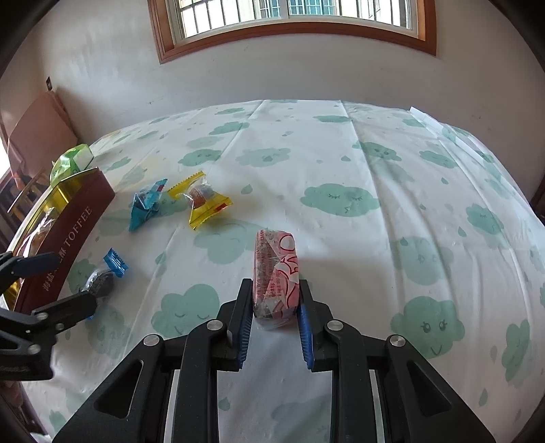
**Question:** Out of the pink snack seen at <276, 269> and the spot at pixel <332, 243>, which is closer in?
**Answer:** The pink snack seen at <276, 269>

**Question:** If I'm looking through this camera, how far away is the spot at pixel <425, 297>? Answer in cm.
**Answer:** Approximately 11.2cm

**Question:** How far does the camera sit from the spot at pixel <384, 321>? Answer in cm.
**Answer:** Approximately 10.8cm

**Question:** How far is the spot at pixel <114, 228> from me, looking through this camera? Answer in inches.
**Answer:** Approximately 7.5in

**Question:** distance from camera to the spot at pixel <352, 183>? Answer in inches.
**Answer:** Approximately 7.6in

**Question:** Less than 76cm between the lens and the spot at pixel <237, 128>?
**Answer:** Yes

